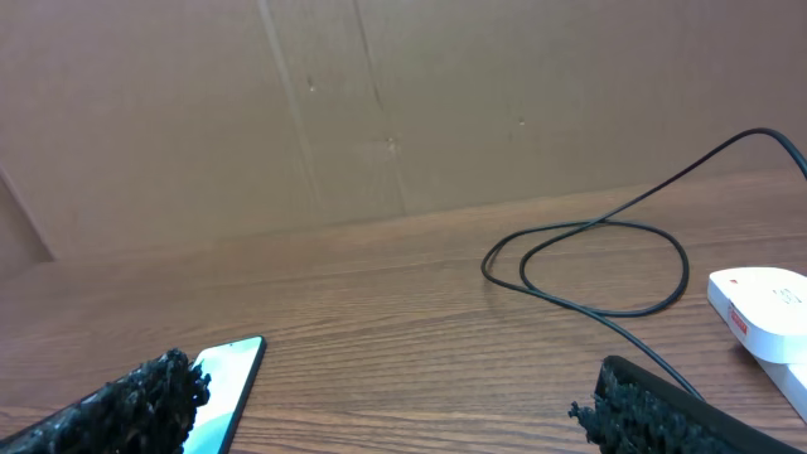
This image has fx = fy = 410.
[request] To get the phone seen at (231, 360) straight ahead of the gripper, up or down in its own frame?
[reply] down
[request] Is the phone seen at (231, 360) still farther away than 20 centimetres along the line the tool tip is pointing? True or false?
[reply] true
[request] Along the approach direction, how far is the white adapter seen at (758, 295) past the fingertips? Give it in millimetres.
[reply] 171 millimetres
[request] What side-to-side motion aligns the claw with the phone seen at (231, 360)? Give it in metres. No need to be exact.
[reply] left: 0.17 metres
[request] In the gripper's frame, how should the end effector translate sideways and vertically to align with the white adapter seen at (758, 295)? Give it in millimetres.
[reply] right: 253 millimetres, then down: 94 millimetres
